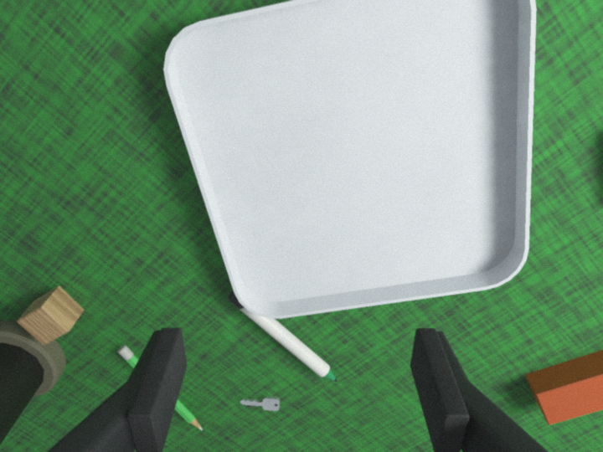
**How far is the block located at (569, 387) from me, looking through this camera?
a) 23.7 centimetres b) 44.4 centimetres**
b

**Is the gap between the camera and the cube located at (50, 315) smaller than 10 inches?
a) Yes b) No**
b

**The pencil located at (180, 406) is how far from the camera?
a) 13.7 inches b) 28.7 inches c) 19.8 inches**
c

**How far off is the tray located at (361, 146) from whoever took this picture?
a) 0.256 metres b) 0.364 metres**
b

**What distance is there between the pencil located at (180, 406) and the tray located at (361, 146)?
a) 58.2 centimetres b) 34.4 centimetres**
b

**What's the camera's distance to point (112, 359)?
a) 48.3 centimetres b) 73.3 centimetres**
a

